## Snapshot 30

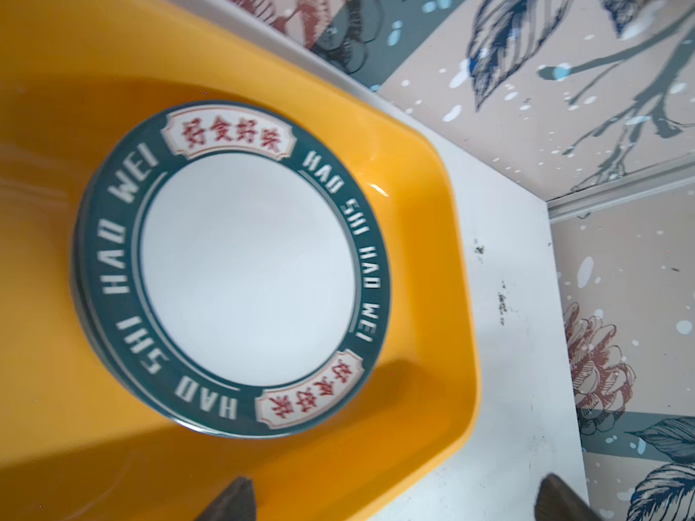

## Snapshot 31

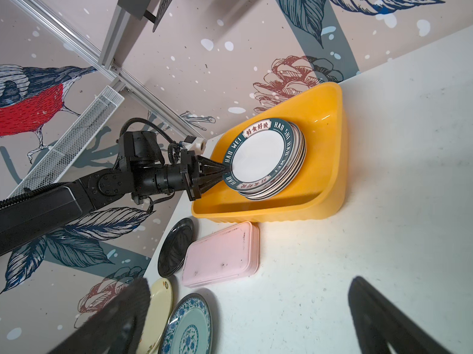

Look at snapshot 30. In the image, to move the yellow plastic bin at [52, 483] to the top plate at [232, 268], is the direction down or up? Up.
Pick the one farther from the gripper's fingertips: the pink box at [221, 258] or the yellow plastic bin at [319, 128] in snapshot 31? The yellow plastic bin.
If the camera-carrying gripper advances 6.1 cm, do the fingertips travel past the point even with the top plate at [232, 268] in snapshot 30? No.
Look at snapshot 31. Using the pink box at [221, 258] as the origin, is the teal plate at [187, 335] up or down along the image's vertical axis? Down.
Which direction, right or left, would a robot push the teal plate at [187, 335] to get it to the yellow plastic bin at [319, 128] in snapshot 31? Right.
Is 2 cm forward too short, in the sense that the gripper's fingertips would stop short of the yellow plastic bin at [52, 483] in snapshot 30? Yes.
